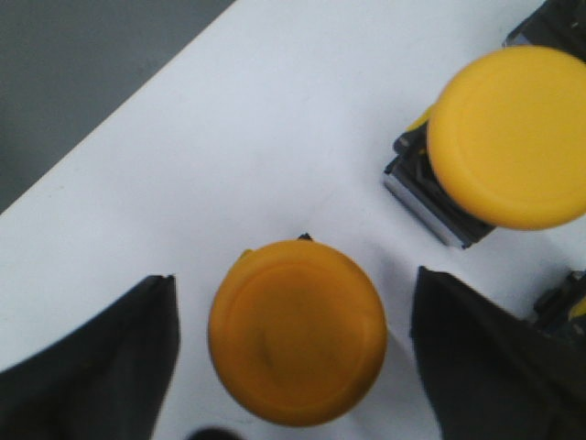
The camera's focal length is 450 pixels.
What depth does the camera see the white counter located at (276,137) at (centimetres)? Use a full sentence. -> The estimated depth of the white counter from the camera is 17.4 cm.
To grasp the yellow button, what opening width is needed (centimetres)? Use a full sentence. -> The span of the yellow button from edge to edge is 3.8 cm.
